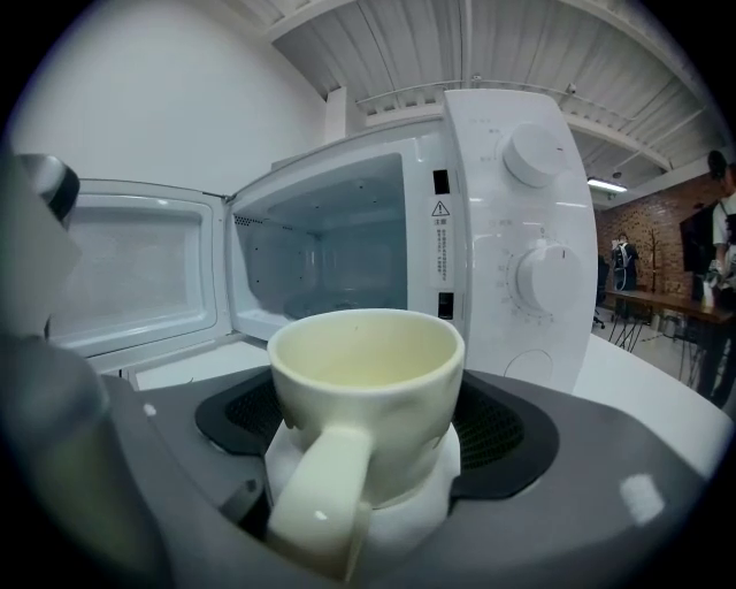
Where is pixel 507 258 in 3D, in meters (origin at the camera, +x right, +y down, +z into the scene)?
(0.078, -0.019, 0.081)

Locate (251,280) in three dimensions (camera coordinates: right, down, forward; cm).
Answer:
(-20.4, -1.9, 26.9)

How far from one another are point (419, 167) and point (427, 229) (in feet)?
0.172

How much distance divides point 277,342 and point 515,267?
127 millimetres

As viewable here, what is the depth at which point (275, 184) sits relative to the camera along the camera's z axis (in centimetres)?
17.6

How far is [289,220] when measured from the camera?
31.4 centimetres

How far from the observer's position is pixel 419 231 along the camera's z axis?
0.418 feet

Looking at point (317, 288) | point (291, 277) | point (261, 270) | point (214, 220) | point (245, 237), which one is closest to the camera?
point (214, 220)

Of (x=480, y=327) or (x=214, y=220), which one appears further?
(x=214, y=220)

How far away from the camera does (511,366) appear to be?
86 millimetres

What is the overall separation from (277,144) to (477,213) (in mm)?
1274

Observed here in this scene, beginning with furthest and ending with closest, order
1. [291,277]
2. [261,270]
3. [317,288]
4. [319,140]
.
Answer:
[319,140] → [317,288] → [291,277] → [261,270]

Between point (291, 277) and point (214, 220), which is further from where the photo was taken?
point (291, 277)

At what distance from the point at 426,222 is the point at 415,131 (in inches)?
3.30

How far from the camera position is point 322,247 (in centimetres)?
44.6

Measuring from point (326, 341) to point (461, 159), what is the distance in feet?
0.442

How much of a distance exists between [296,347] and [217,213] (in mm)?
269

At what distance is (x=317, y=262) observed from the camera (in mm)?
441

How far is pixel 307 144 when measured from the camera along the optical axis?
104.9 cm

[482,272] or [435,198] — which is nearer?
[482,272]

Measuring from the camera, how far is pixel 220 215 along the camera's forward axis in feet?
0.671

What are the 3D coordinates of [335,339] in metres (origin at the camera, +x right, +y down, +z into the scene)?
(-0.019, 0.027, 0.094)

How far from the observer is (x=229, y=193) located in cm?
59.7
